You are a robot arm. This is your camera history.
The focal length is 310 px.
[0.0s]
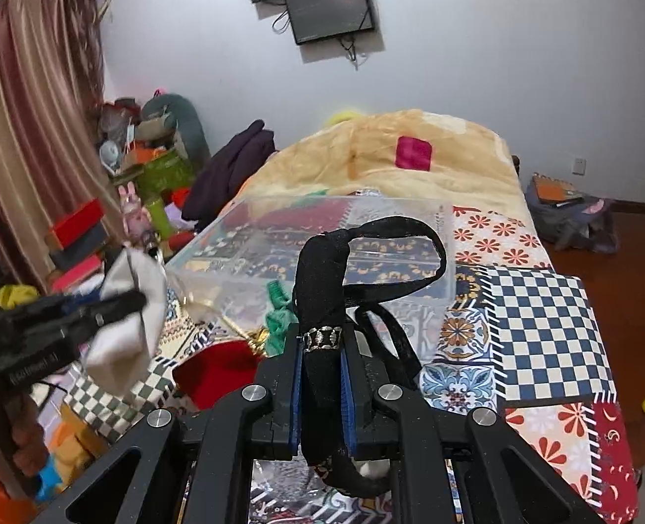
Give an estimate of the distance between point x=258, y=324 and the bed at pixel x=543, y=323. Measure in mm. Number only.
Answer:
277
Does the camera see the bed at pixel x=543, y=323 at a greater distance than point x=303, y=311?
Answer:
Yes.
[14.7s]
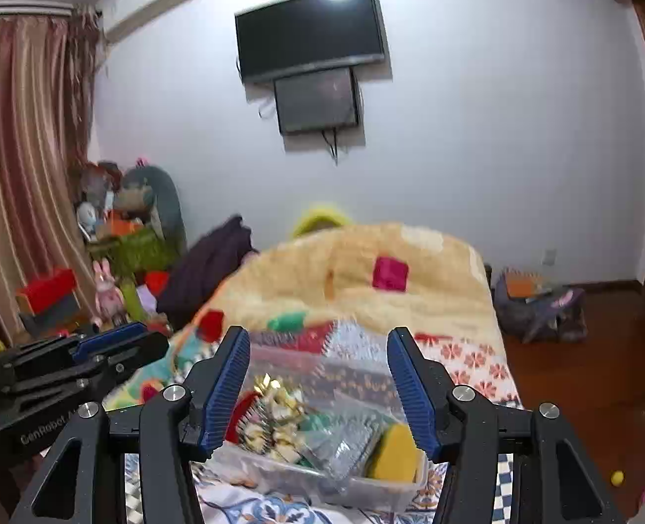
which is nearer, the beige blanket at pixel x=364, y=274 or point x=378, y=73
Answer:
beige blanket at pixel x=364, y=274
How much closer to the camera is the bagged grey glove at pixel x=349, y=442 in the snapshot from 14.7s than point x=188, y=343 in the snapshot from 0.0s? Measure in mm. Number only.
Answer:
69
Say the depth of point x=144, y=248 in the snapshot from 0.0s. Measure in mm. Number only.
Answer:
996
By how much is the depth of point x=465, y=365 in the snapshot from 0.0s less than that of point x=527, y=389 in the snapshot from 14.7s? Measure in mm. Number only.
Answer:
692
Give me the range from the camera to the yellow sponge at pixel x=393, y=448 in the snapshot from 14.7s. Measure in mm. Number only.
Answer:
230
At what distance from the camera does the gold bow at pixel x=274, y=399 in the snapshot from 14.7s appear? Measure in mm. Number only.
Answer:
272
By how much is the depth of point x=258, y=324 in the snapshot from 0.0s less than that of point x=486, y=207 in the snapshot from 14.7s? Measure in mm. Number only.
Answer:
1099
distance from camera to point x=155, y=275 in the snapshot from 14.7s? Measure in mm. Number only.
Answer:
1180
